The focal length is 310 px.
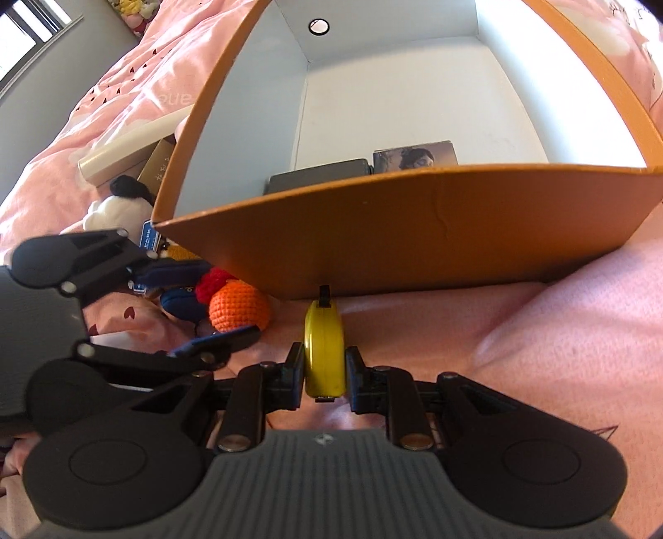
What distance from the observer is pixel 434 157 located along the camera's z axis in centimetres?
18.5

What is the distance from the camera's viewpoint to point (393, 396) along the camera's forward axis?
77mm

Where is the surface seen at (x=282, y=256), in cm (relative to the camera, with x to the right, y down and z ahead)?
(-2.0, -1.0, 14.1)

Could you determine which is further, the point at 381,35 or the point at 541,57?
the point at 381,35

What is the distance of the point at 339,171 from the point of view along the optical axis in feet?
0.639

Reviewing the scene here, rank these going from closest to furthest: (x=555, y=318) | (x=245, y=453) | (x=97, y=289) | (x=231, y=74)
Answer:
1. (x=245, y=453)
2. (x=555, y=318)
3. (x=97, y=289)
4. (x=231, y=74)

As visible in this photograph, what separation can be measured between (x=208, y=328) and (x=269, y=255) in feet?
0.378

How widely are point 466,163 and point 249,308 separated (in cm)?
18.5

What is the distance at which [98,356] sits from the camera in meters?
0.108

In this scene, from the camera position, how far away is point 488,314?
0.520ft

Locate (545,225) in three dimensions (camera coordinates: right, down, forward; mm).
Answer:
(83, -20, 94)

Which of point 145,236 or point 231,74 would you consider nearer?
point 231,74

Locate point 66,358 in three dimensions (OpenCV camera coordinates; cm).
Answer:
(-11.5, 3.5, 9.8)

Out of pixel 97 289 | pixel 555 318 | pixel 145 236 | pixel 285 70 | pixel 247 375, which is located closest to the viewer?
pixel 247 375

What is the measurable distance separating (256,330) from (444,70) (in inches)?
11.57

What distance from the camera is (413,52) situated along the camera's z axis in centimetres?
26.4

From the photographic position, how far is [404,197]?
0.092 m

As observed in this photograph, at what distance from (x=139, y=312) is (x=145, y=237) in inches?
2.36

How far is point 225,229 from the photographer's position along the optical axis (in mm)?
118

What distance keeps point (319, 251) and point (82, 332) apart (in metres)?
0.119

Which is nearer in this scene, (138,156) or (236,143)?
(236,143)

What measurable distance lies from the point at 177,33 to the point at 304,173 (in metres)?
0.674

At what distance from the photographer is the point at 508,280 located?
0.151 metres
